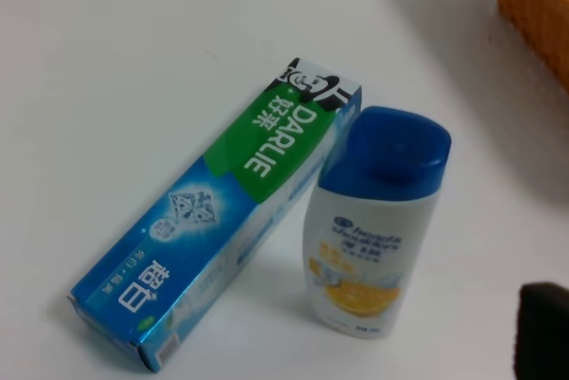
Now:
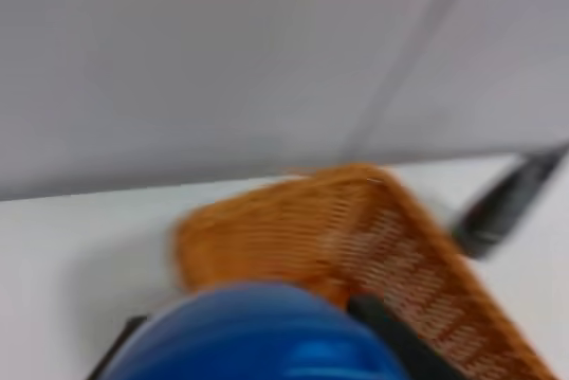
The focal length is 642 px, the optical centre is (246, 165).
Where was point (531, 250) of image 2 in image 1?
out of view
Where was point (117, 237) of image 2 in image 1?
out of view
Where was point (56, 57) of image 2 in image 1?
out of view
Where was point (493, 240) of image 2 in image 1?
out of view
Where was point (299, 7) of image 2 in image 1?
out of view
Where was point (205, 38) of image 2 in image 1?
out of view
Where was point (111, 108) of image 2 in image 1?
out of view
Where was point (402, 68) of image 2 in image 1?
out of view
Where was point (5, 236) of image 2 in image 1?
out of view
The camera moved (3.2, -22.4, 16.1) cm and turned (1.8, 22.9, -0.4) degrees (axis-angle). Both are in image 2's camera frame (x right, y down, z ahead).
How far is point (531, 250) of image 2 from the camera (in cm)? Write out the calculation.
Match in image 1: out of view, so can't triangulate
Depth ≈ 61.8 cm
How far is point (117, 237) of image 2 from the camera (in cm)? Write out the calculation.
Match in image 1: out of view, so can't triangulate
Depth ≈ 48.2 cm
